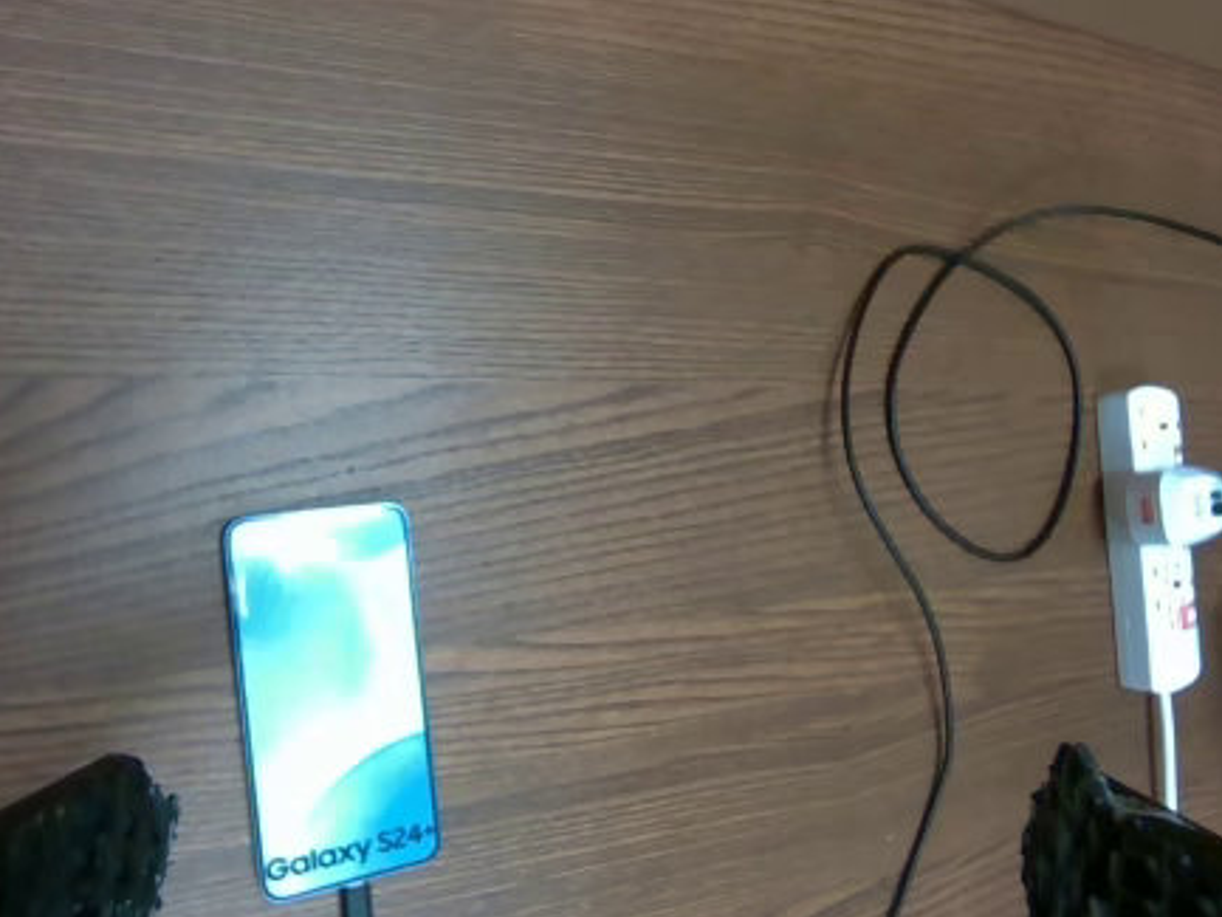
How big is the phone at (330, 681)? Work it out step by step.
True size ≈ 15.7 cm
Opposite edges: (313, 512), (352, 882)
Apparent size = √((352 − 313)² + (882 − 512)²) = 372 px
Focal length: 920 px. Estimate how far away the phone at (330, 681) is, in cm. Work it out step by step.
Depth = focal length × true size / apparent size = 920 × 15.7 / 372 = 38.8 cm
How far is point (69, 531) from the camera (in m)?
0.35
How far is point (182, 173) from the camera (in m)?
0.38
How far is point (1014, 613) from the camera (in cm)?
58.7
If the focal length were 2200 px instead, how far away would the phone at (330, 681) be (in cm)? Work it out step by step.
Depth = focal length × true size / apparent size = 2200 × 15.7 / 372 = 92.8 cm
